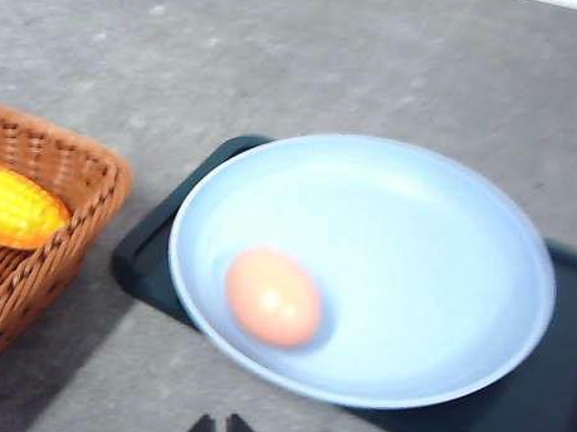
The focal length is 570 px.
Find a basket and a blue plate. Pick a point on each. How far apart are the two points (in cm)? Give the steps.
Basket: pixel (33, 151), depth ≈ 33.0 cm
Blue plate: pixel (429, 265), depth ≈ 32.5 cm
Offset across the image ≈ 23.7 cm
Depth offset = 33.0 - 32.5 = 0.5 cm
Straight-line distance = sqrt(offset across the image^2 + depth offset^2) = sqrt(23.7^2 + 0.5^2) = 23.7 cm
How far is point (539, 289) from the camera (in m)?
0.29
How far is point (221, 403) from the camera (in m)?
0.28
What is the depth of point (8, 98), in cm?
44.9
